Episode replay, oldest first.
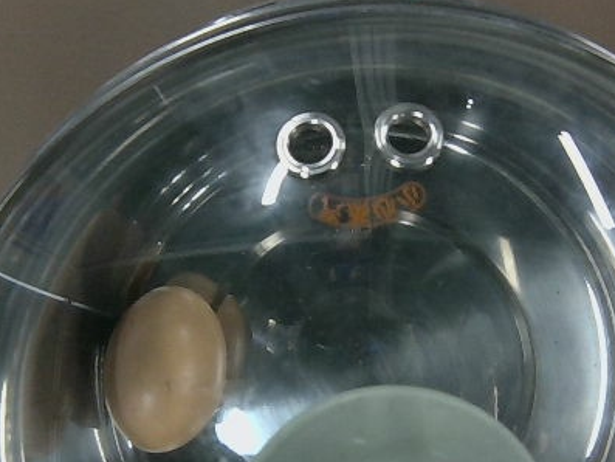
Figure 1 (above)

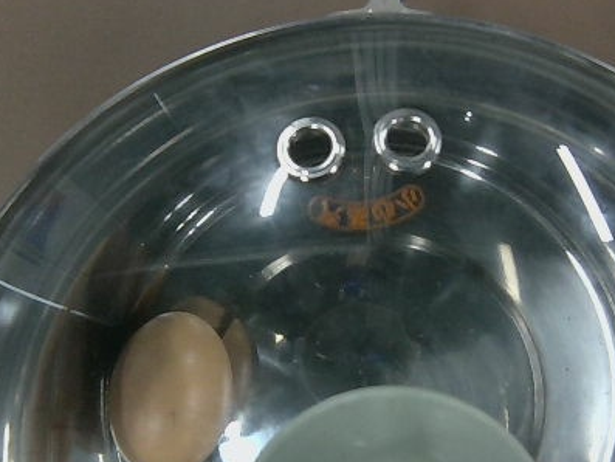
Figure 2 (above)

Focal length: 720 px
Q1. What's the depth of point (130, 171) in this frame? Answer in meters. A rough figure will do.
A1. 0.21

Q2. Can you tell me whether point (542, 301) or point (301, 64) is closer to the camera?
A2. point (301, 64)

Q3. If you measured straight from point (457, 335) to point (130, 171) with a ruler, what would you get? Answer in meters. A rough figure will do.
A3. 0.14

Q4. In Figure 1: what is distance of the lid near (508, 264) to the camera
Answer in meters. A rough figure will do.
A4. 0.27

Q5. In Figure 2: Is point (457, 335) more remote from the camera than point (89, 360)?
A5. yes

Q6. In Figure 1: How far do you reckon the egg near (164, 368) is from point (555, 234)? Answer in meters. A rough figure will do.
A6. 0.15

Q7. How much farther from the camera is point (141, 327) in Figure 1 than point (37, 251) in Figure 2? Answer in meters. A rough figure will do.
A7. 0.04

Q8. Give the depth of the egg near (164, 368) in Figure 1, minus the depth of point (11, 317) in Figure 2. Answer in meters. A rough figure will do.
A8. 0.04

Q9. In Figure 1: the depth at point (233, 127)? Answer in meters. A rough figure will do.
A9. 0.22

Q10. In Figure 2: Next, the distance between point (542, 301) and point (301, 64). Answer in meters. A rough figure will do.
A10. 0.13

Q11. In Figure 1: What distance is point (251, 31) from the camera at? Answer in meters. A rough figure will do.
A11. 0.20

